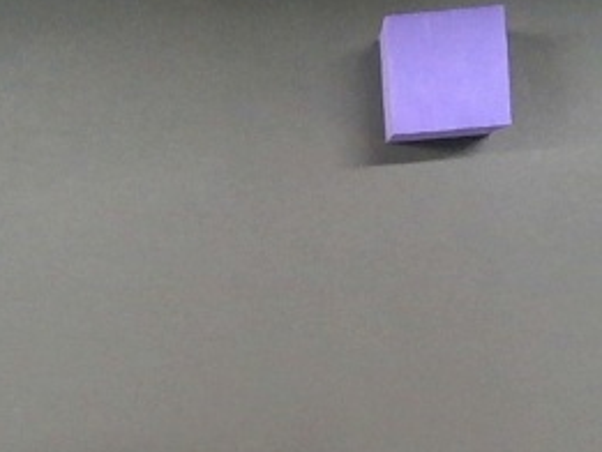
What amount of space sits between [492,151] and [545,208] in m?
0.046

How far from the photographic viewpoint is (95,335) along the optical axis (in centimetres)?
53.8

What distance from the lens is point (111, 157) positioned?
536mm

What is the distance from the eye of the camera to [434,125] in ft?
1.531

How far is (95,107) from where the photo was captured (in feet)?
1.758

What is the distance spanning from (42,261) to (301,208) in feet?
0.518

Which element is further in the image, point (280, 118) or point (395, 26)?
point (280, 118)

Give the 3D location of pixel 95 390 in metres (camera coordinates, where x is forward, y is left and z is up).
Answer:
(0.539, 0.125, -0.101)

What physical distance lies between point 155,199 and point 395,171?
14.2 centimetres

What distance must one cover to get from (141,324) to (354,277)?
0.130 metres

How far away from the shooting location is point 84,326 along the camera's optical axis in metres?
0.538

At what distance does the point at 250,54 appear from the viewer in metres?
0.531

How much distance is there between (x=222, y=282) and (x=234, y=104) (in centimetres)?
10.3

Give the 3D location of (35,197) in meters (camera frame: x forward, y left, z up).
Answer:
(0.538, 0.157, 0.016)

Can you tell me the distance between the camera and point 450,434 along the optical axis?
1.738 ft

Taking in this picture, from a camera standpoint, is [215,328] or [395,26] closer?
[395,26]

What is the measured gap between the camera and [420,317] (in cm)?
53.0

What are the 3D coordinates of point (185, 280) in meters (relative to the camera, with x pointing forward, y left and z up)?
(0.535, 0.069, -0.033)

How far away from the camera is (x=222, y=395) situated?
1.757 ft

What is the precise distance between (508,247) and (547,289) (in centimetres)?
3.4
